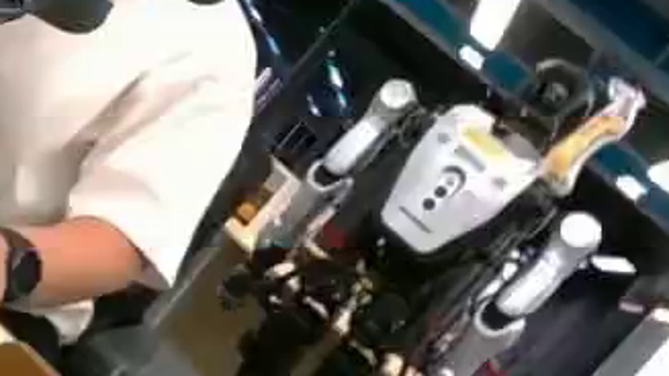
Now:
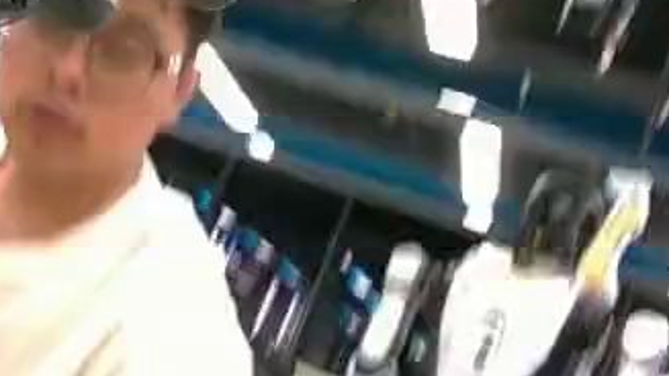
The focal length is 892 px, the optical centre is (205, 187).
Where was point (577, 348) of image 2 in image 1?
[518, 220]
